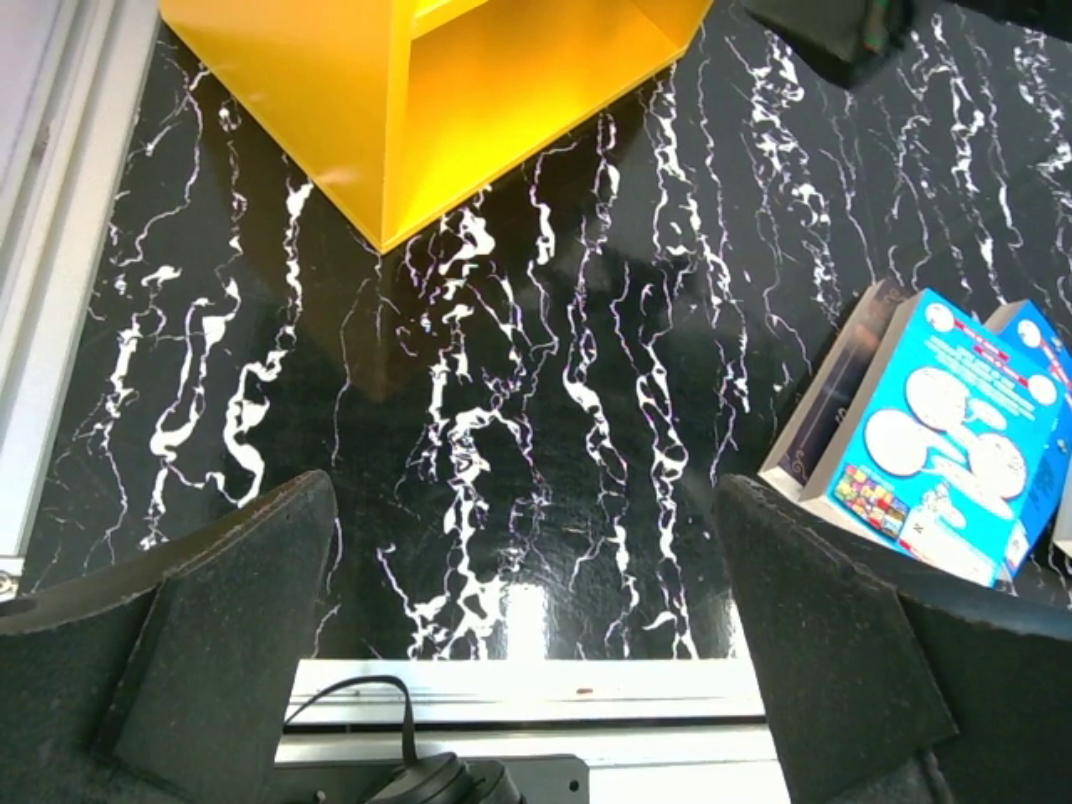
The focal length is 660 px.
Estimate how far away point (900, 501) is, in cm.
42.2
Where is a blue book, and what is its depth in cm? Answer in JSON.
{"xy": [928, 468], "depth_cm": 43.4}
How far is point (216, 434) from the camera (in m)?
0.392
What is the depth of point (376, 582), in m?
0.389
